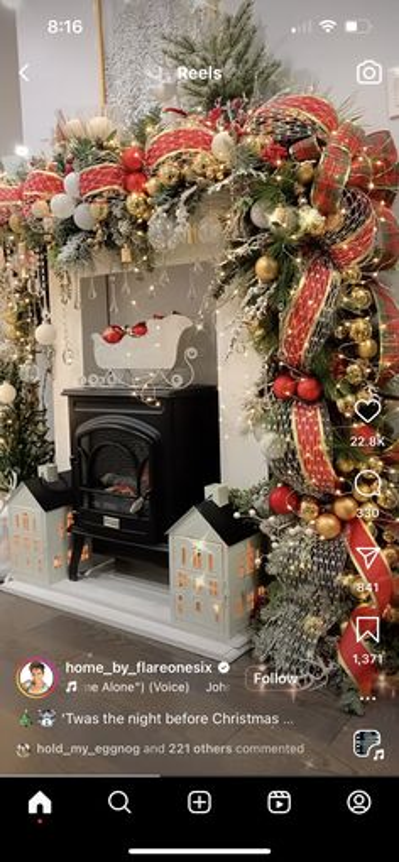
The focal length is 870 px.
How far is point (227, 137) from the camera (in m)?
2.25
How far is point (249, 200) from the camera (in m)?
2.22
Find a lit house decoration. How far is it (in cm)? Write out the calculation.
Location: (213, 567)
Endpoints: (213, 485), (213, 636)
Size in the image = 636 - 485 = 151 px
Physical size ≈ 43.4 cm
Depth = focal length × physical size / size in the image = 870 × 43.4 / 151 = 250.1 cm
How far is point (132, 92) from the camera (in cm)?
267.2
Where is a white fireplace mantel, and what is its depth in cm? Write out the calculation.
Location: (229, 364)
Endpoints: (49, 291), (262, 460)
Size in the image = √((262 - 49)² + (460 - 291)²) = 272 px
Physical size ≈ 81.3 cm
Depth = focal length × physical size / size in the image = 870 × 81.3 / 272 = 260.0 cm
